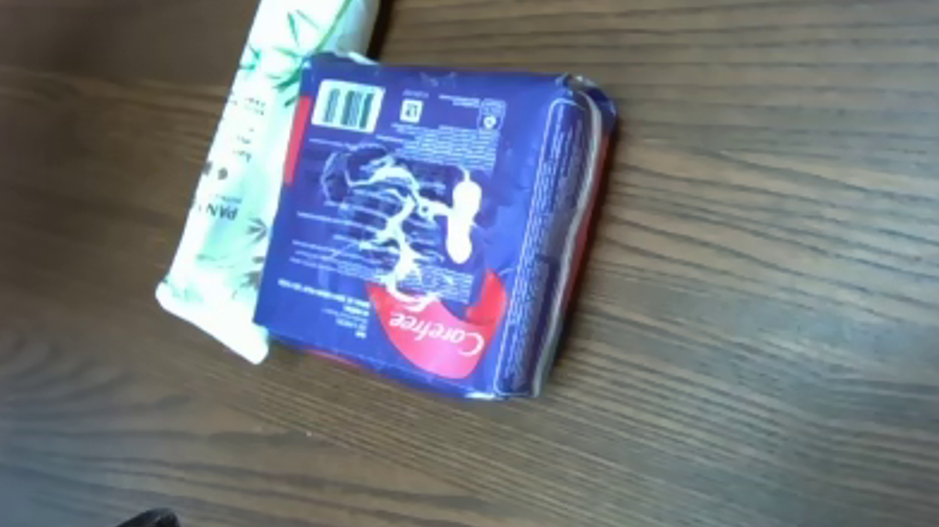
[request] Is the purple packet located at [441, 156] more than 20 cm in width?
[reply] No.
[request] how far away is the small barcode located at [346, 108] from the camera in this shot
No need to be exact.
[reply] Approximately 31 cm.
